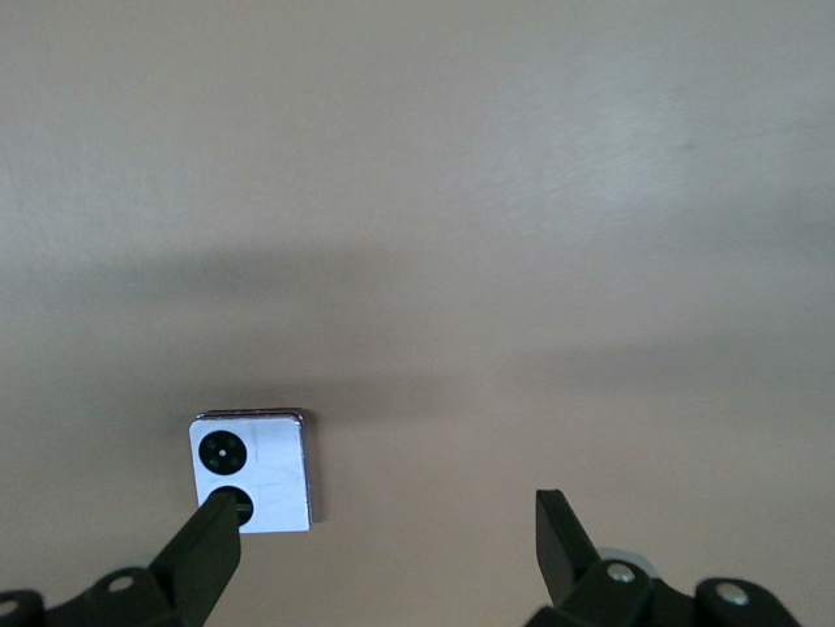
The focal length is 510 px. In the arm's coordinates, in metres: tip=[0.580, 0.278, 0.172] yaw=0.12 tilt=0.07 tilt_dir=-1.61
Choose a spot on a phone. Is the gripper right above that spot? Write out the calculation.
Phone: pixel (253, 472)
Spot straight below the gripper: (404, 356)
Gap right in the picture ≈ -0.100 m
Gap up in the picture ≈ -0.073 m
Picture right, in the arm's axes = (cos(yaw), sin(yaw)) = (cos(0.12), sin(0.12)) = (0.993, 0.120)
Picture up, in the arm's axes = (-sin(yaw), cos(yaw)) = (-0.120, 0.993)
Move = gap right · picture right + gap up · picture up = -0.100 · (0.993, 0.120) + (-0.073) · (-0.120, 0.993) = (-0.091, -0.084) m
New position = tip + move = (0.580, 0.278) + (-0.091, -0.084) = (0.489, 0.194) m
Length of the move = √((-0.091)² + (-0.084)²) = 0.124 m
Lined up (within 0.02 m)? 0.124 ≥ 0.02, so no
